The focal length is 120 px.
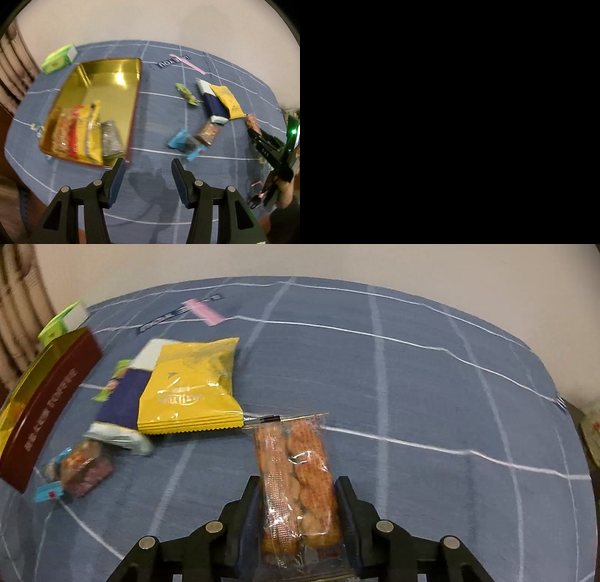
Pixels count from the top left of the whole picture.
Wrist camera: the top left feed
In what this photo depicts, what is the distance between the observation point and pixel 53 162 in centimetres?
17.4

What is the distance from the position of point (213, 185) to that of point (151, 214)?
119 mm

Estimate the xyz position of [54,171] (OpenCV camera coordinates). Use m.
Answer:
(-0.192, 0.086, 0.166)

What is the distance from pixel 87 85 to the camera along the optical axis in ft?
0.83

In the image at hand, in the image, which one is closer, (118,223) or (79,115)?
(118,223)

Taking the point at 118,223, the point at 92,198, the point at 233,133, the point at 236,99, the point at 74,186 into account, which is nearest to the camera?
the point at 92,198

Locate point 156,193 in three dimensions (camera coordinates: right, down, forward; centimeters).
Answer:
(1.4, 10.2, 16.4)

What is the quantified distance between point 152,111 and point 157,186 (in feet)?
0.46

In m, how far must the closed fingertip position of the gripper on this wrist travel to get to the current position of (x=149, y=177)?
0.06

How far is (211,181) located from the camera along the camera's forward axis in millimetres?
171

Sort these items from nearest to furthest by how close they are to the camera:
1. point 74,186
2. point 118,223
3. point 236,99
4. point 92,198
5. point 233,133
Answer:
point 92,198
point 118,223
point 74,186
point 233,133
point 236,99

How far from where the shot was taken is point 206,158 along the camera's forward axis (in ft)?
0.62

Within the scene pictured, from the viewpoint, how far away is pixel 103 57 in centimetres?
30.9

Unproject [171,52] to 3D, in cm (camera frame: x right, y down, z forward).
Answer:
(8.2, -26.3, 32.7)

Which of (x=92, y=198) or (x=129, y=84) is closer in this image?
(x=92, y=198)

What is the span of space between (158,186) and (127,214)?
72 mm

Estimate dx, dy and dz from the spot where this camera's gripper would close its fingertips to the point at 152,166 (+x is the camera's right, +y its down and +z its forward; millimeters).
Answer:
(8, 25, 53)

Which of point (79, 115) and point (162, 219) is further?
point (79, 115)

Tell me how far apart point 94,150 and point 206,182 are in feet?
0.63

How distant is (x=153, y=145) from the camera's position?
0.651ft

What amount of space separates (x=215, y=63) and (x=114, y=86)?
1.217 feet

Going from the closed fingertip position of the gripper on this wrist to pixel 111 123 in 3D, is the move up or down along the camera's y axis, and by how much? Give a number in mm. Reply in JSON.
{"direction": "up", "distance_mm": 44}

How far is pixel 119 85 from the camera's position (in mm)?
252

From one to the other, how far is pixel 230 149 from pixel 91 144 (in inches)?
10.15

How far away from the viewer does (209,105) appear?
0.21 m

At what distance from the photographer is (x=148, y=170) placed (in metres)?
0.18

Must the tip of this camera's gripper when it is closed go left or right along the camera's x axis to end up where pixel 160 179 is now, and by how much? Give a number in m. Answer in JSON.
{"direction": "right", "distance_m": 0.021}
